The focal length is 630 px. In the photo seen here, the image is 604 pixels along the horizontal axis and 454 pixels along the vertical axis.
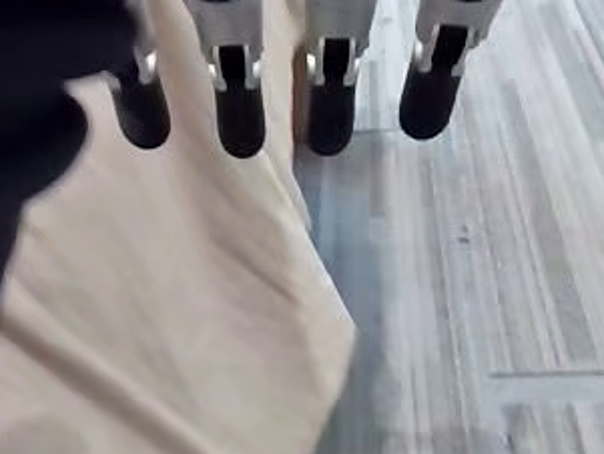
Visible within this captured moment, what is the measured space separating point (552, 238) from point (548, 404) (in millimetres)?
223

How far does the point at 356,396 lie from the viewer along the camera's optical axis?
2.171ft

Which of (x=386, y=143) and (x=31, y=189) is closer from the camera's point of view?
(x=31, y=189)

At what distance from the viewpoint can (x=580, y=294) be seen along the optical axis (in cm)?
69.5

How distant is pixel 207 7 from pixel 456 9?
0.173 feet

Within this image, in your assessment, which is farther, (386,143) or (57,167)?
(386,143)

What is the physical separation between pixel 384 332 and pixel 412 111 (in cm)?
56.3

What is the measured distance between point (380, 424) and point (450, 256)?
236 millimetres

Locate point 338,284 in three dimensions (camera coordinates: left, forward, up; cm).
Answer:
(-4.5, 76.8, -7.1)

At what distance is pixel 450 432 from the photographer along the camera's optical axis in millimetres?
616

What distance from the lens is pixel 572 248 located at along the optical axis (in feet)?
2.427

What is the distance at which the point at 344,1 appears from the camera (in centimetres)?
13.9

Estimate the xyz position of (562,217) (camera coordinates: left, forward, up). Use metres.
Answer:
(-0.324, 0.774, 0.011)

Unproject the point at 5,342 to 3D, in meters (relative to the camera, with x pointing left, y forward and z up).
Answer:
(0.098, 0.210, -0.039)

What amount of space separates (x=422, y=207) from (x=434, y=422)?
0.995 ft

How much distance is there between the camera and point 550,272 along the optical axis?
0.723m

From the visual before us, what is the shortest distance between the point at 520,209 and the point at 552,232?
5.1 centimetres

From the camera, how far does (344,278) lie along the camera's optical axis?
2.538 ft

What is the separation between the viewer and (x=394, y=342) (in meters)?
0.698

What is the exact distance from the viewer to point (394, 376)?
66.8cm
